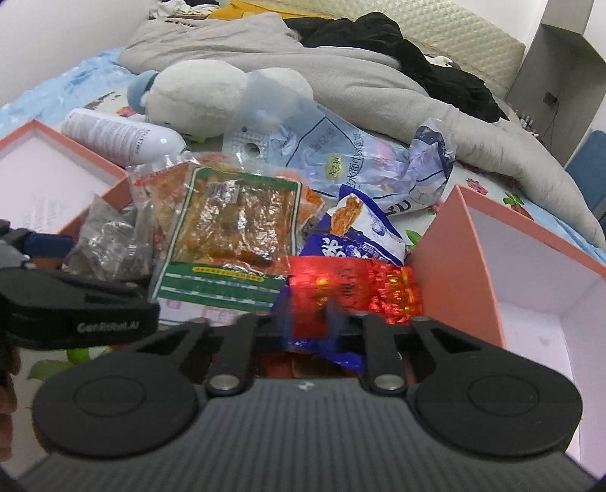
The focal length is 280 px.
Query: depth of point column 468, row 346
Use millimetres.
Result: about 69 millimetres
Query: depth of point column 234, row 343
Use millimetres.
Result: about 74 millimetres
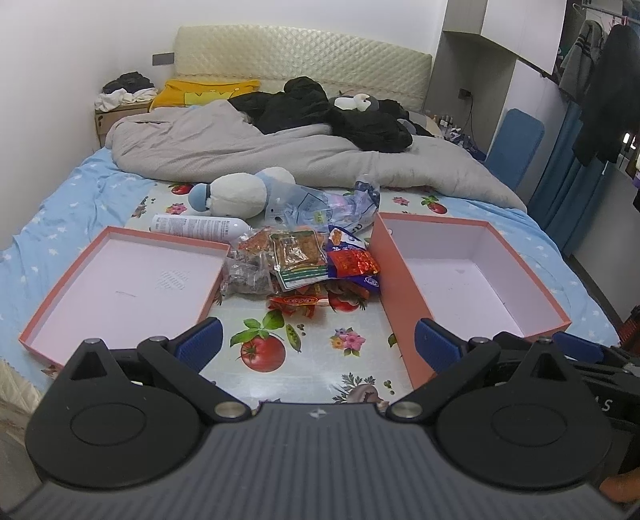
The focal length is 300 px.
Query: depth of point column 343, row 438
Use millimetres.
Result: about 51 millimetres
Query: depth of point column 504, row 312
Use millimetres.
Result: about 562 millimetres
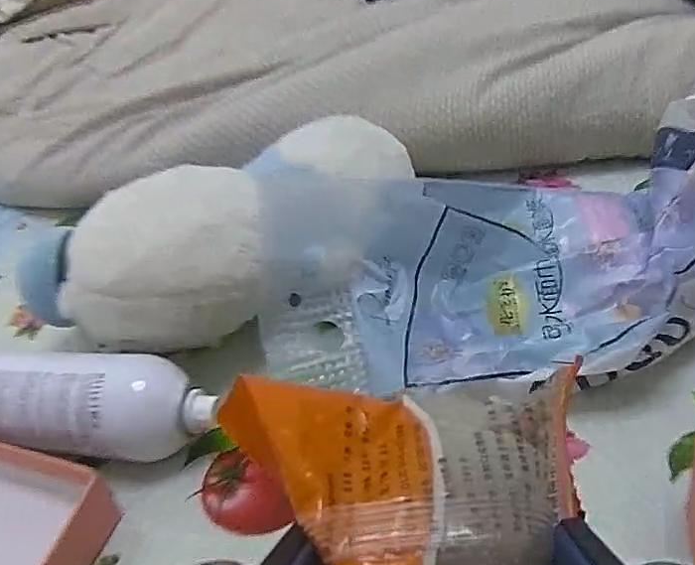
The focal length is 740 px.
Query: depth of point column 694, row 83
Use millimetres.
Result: about 508 millimetres
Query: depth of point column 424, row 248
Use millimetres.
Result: about 421 millimetres
